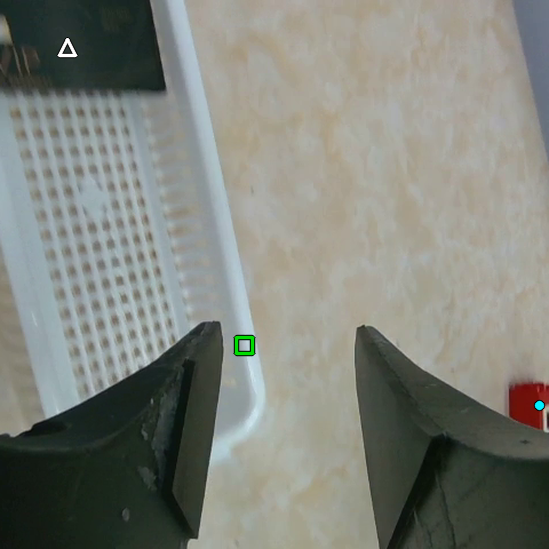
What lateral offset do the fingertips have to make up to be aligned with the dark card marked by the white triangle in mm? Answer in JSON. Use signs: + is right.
{"right_mm": -103}

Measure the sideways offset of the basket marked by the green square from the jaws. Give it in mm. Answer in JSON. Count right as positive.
{"right_mm": -21}

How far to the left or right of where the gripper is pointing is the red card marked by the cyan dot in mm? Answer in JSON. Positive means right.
{"right_mm": 256}

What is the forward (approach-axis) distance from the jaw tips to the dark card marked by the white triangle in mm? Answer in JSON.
{"answer_mm": 148}

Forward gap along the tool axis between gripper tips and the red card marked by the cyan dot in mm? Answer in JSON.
{"answer_mm": 138}

